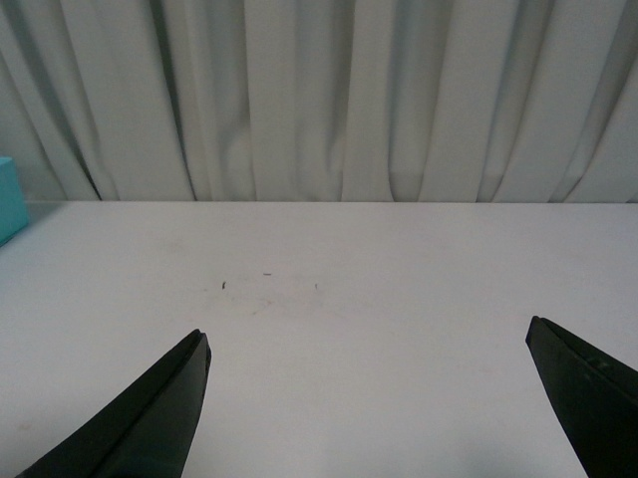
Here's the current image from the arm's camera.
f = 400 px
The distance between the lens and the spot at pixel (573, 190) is sixty-six centimetres.
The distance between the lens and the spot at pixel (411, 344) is forty-four centimetres.
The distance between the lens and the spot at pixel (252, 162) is sixty-three centimetres.
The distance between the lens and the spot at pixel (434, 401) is thirty-eight centimetres.
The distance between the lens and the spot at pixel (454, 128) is fifty-eight centimetres.
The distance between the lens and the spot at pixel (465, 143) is sixty centimetres.
